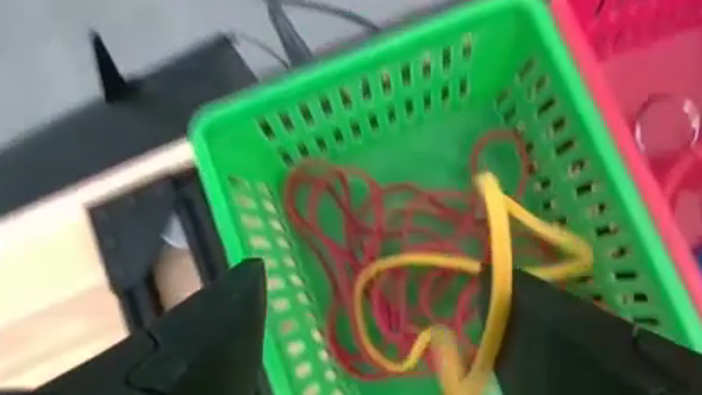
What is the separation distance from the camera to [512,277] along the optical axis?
9.5 centimetres

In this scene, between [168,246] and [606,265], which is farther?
[168,246]

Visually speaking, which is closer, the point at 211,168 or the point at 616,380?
the point at 616,380

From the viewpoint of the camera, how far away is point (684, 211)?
20.4 cm

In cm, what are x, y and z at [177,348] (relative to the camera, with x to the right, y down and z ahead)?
(-2.2, 1.9, 6.9)

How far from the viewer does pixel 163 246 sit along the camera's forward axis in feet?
1.129

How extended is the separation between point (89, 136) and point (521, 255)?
0.690 metres

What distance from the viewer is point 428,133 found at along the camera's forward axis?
0.701ft

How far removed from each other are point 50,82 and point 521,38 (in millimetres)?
1412

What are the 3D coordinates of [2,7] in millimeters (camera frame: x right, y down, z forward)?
(-903, -492, 1366)

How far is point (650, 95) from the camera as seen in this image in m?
0.210

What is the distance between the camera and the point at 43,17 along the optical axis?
1.347 metres

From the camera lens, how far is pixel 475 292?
0.197 metres

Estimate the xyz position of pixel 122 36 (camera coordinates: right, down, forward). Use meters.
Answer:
(-0.561, -0.396, 1.315)

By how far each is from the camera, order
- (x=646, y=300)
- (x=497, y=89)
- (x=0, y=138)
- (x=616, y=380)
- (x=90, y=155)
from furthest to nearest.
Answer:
(x=0, y=138), (x=90, y=155), (x=497, y=89), (x=646, y=300), (x=616, y=380)

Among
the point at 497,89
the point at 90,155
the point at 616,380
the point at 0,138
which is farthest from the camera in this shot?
the point at 0,138

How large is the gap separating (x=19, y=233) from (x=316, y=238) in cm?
26.9

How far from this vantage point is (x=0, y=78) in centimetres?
132.8

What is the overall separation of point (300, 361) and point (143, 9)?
1.358 m

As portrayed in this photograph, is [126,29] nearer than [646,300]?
No

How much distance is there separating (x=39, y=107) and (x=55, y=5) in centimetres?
27.1

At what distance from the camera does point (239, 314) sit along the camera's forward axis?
0.277 feet

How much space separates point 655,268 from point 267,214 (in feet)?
0.395
